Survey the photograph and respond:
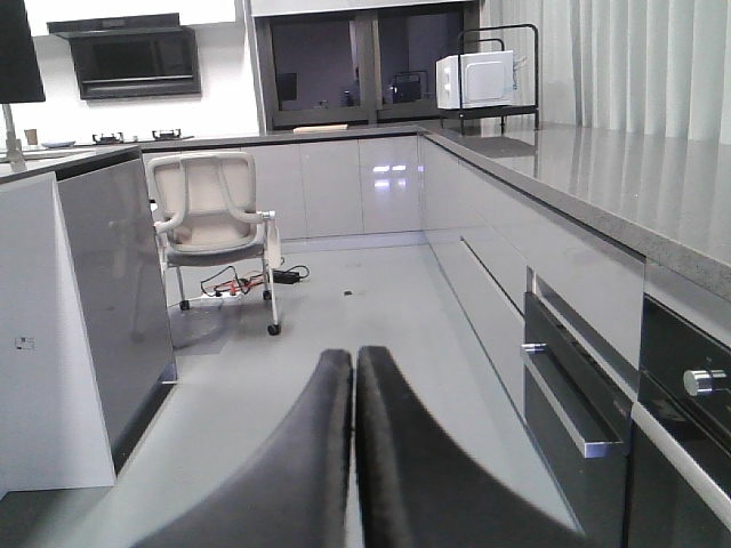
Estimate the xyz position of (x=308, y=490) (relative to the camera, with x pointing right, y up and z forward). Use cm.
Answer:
(-0.5, -2.9, 6.8)

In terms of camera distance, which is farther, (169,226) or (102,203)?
(169,226)

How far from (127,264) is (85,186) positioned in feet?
1.16

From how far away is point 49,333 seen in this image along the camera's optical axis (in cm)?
154.1

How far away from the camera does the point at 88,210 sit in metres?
1.64

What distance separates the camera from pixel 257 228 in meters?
2.69

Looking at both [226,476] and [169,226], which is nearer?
[226,476]

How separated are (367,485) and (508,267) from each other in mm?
1632

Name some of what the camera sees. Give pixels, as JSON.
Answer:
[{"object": "white mesh office chair", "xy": [215, 211]}]

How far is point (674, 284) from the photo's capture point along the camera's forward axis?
2.460 ft

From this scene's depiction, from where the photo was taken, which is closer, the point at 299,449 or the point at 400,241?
the point at 299,449

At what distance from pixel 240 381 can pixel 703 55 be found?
1.91m

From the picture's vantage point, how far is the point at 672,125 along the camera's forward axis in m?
1.86

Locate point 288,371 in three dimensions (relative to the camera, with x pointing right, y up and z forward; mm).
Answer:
(-259, -501, 2281)

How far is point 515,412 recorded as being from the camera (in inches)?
72.71

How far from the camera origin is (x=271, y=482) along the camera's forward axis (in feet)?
0.23

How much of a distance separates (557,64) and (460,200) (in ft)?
3.80

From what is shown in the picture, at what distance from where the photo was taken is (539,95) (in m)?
3.30
